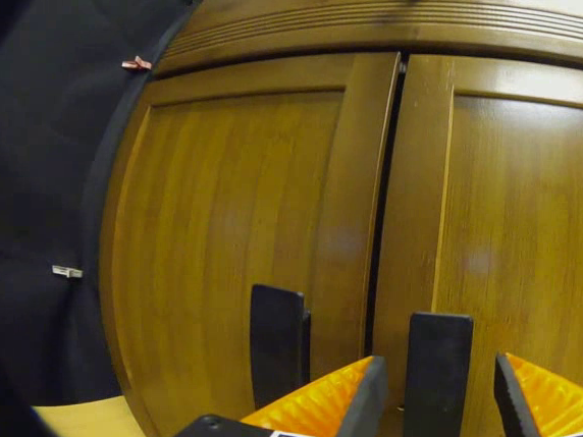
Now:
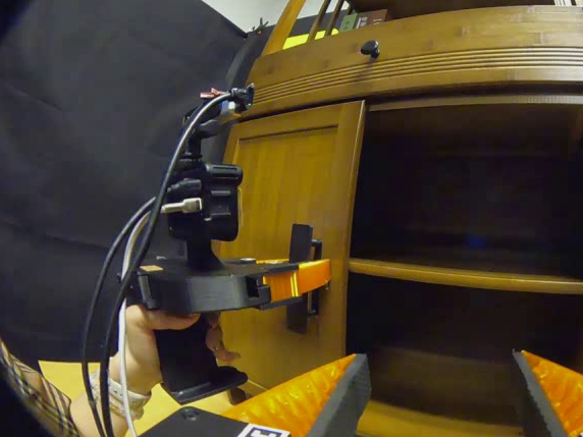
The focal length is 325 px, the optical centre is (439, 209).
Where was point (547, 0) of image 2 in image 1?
hidden
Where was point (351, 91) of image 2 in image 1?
[377, 35]
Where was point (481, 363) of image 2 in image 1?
hidden
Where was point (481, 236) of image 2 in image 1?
hidden
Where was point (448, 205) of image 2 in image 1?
hidden
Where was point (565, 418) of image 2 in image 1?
on the gripper
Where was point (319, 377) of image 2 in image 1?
on the gripper
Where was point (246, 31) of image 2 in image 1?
out of view
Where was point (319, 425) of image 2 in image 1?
on the gripper
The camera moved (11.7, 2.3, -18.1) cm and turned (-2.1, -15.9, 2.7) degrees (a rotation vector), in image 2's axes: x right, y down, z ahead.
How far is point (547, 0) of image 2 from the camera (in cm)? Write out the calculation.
In image 1: hidden, so can't triangulate
Estimated depth: about 64.3 cm
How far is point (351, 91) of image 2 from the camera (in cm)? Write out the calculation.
In image 1: (377, 35)
Lens distortion: too large to triangulate
Estimated depth: about 38.4 cm
